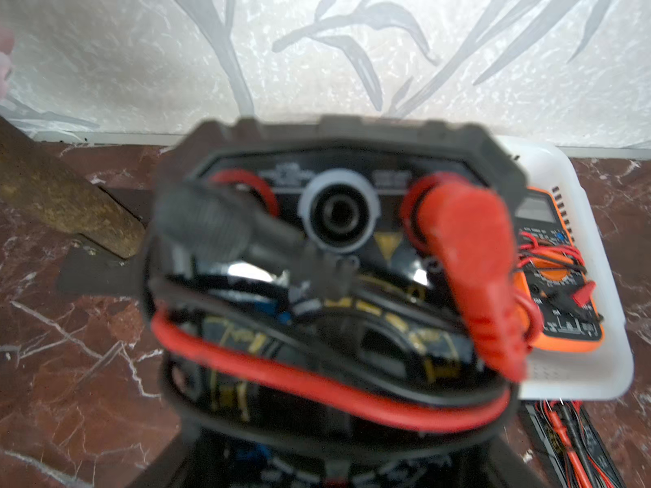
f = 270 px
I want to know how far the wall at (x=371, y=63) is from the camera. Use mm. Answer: The wall at (x=371, y=63) sits about 357 mm away.
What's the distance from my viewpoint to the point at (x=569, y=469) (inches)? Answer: About 10.5 in.
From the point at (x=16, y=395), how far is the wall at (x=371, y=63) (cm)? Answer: I get 55.8 cm.
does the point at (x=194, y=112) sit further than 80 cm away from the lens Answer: no
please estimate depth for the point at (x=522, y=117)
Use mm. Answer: Close to 428 mm.
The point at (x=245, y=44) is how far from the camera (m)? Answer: It's about 0.339 m away.
